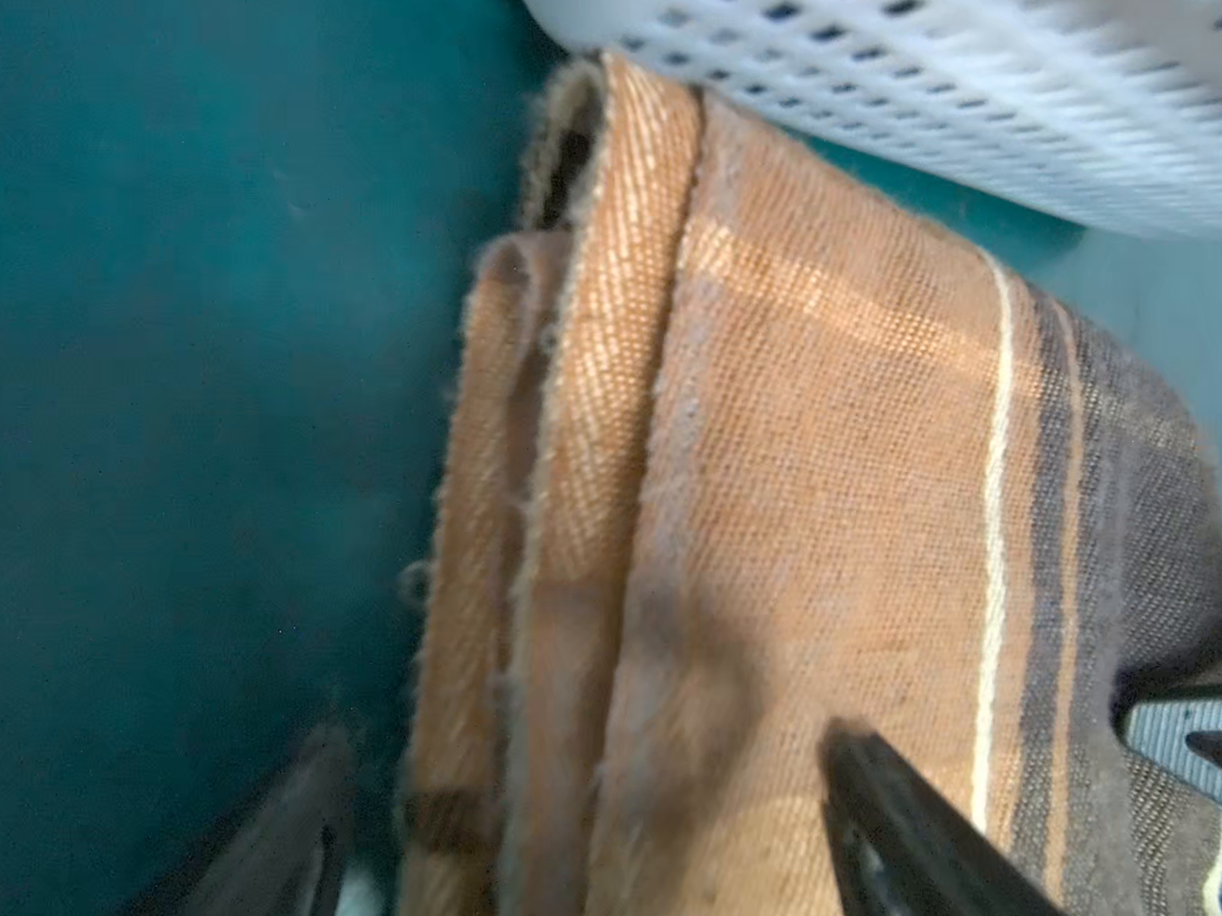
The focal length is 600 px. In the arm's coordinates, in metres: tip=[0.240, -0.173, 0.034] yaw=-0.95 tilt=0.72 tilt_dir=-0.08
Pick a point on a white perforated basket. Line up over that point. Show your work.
White perforated basket: at (1136, 67)
Where the gripper would land: (595, 762)
Error right in the picture ≈ 0.078 m
Error up in the picture ≈ 0.105 m
Picture right, in the arm's axes = (cos(yaw), sin(yaw)) = (cos(-0.95), sin(-0.95)) = (0.582, -0.813)
Picture up, in the arm's axes = (-sin(yaw), cos(yaw)) = (0.813, 0.582)
Move = error right * picture right + error up * picture up = 0.078 * (0.582, -0.813) + 0.105 * (0.813, 0.582) = (0.131, -0.002) m
New position = tip + move = (0.240, -0.173) + (0.131, -0.002) = (0.371, -0.175) m
Distance to move = sqrt(0.131^2 + (-0.002)^2) = 0.131 m
Lined up before moving (within 0.02 m)? 0.131 >= 0.02, so no
